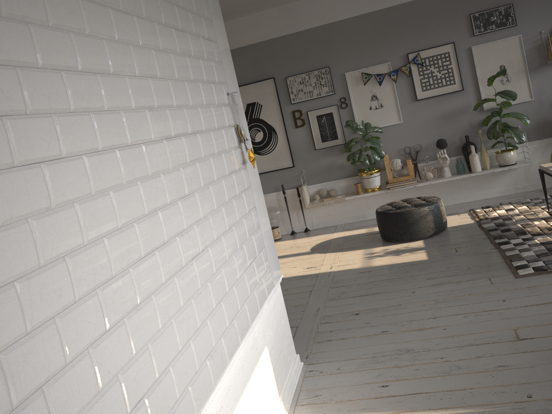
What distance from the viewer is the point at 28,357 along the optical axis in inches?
46.3

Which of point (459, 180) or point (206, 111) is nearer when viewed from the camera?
point (206, 111)

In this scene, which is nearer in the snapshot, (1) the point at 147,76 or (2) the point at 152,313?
(2) the point at 152,313

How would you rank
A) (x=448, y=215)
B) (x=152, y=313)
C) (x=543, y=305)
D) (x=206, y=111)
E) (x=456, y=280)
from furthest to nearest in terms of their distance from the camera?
(x=448, y=215), (x=456, y=280), (x=543, y=305), (x=206, y=111), (x=152, y=313)

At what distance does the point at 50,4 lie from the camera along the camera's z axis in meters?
1.46

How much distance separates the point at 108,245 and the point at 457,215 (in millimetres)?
5527

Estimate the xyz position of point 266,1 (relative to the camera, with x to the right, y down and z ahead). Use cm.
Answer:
(-11, -252, 654)

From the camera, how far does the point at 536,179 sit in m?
6.83

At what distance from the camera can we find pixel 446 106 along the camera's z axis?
686cm

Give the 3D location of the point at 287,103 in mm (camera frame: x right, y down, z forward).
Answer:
(149, -1381, 7243)

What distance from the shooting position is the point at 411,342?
3502 mm

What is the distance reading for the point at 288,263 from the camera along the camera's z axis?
6.01 meters

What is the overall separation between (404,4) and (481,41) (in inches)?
41.4

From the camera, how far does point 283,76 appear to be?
718 centimetres

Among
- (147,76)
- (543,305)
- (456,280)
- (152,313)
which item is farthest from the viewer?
(456,280)

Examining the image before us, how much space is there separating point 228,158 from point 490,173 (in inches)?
200

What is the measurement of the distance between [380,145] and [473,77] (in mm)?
1428

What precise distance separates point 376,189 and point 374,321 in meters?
3.21

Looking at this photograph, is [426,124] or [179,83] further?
[426,124]

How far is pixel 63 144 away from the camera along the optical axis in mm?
1419

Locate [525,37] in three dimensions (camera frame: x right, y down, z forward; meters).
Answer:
(3.01, -2.04, 6.53)

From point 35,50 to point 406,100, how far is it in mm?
6095

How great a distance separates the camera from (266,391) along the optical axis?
2788 mm
